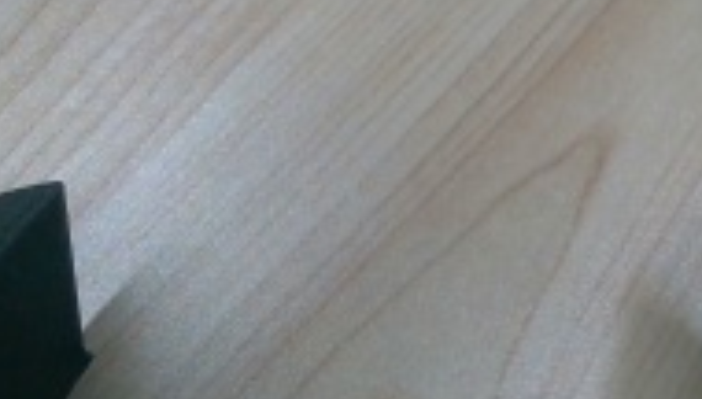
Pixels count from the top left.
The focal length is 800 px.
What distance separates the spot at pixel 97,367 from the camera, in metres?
0.099
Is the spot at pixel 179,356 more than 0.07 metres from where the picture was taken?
Yes
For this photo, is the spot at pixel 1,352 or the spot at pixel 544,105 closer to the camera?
spot at pixel 1,352
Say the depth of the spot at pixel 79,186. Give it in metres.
0.111
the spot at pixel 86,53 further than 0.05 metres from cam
Yes
